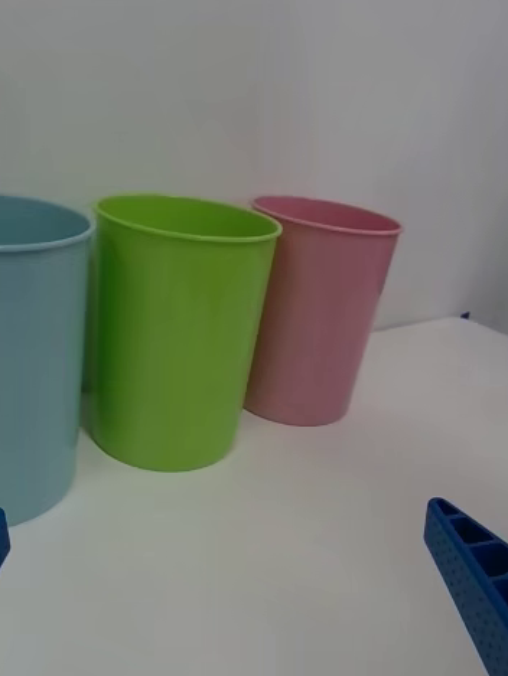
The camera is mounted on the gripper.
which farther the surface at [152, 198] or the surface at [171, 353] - The surface at [152, 198]
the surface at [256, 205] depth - 25.1 inches
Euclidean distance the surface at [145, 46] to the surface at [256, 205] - 7.6 inches
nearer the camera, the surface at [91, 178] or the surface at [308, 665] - The surface at [308, 665]
